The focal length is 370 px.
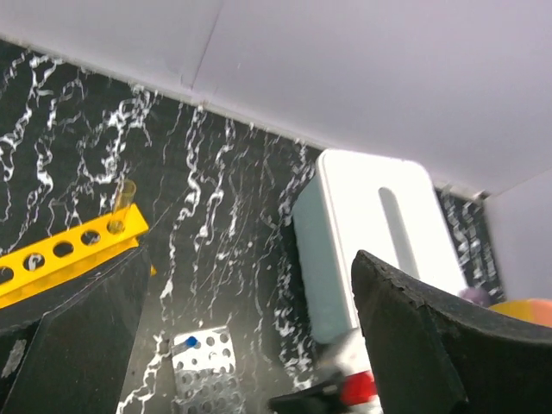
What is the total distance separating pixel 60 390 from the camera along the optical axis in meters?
0.079

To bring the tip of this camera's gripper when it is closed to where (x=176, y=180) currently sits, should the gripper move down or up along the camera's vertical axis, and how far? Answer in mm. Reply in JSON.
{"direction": "up", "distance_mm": 63}

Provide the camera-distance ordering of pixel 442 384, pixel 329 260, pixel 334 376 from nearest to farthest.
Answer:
pixel 442 384 → pixel 334 376 → pixel 329 260

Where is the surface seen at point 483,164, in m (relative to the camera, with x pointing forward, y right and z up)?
(0.871, 0.470, 0.097)

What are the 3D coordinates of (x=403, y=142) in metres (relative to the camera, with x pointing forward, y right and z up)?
(0.820, 0.273, 0.138)

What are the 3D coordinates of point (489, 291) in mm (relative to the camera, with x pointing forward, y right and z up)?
(817, 455, -182)

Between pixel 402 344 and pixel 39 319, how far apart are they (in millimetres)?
87

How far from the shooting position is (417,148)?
83.3 cm

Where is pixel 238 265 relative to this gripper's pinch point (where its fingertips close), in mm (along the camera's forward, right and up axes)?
(443, -49, -74)

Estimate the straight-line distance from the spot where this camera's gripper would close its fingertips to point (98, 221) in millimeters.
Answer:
352

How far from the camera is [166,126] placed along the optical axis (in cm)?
65.0

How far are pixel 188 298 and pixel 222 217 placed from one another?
147 millimetres

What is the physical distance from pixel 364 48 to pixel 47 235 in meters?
0.568

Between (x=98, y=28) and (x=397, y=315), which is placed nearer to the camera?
(x=397, y=315)

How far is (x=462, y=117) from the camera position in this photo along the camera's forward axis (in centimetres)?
75.5

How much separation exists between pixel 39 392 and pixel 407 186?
596 millimetres

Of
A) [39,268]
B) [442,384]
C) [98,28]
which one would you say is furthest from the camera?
[98,28]

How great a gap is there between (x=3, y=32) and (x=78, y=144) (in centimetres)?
25.0

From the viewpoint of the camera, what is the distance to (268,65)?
0.659m

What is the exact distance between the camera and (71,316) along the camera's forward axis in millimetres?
83

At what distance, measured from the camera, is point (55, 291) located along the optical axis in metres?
0.093

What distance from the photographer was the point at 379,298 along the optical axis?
118mm

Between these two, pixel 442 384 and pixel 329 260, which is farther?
pixel 329 260

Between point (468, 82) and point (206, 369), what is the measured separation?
0.650 m

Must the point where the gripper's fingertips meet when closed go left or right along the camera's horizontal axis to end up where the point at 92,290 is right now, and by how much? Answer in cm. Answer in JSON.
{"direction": "left", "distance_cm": 3.7}

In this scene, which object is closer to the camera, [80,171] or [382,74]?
[80,171]

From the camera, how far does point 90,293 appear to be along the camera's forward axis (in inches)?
3.67
